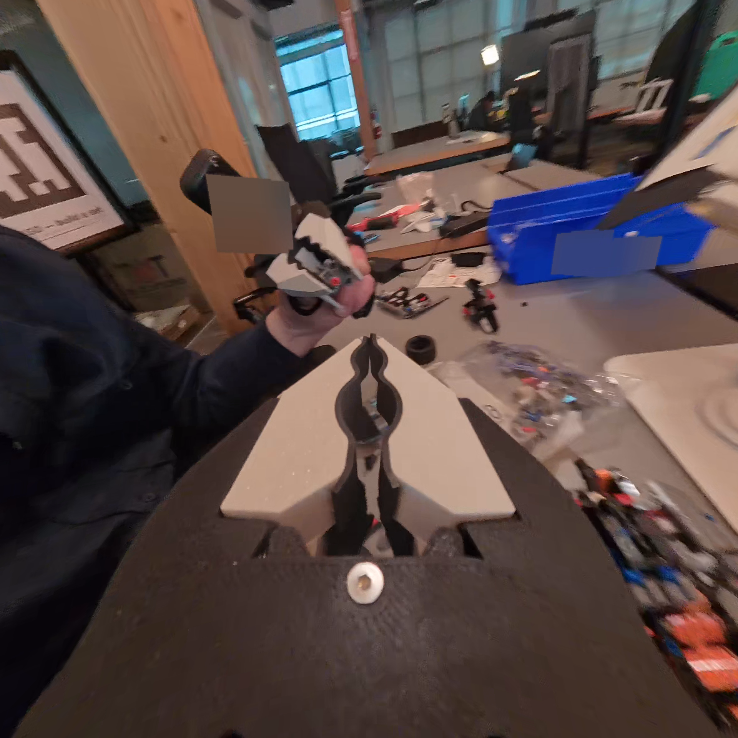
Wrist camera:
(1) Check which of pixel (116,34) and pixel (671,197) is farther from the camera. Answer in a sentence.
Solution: It would be pixel (116,34).
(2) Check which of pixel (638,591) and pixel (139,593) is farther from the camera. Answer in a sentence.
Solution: It would be pixel (638,591).
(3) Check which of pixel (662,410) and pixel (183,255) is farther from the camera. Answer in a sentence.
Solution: It would be pixel (183,255).
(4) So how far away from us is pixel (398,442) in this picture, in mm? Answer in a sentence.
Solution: Its depth is about 80 mm.
